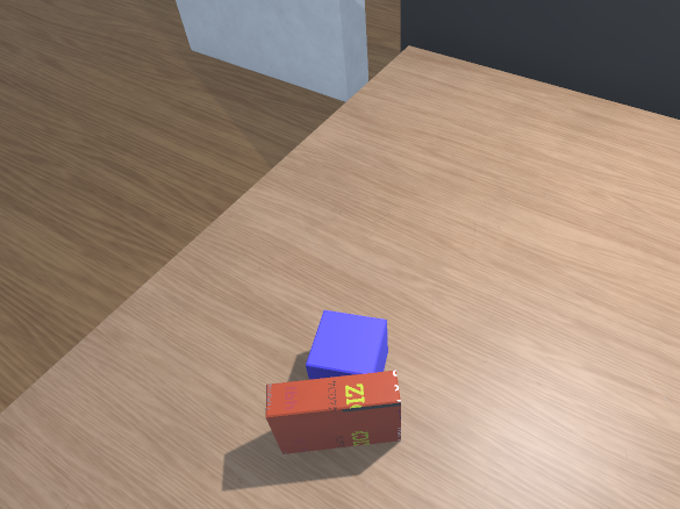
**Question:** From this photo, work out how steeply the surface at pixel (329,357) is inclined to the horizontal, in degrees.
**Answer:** 0

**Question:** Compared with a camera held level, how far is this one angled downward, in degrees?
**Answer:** 48

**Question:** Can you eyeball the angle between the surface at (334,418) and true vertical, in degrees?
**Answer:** 0

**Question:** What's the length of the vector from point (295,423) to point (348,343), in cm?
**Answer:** 6.0

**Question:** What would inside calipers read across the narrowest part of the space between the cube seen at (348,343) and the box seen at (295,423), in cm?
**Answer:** 0.4

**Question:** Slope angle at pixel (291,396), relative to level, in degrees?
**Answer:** 0

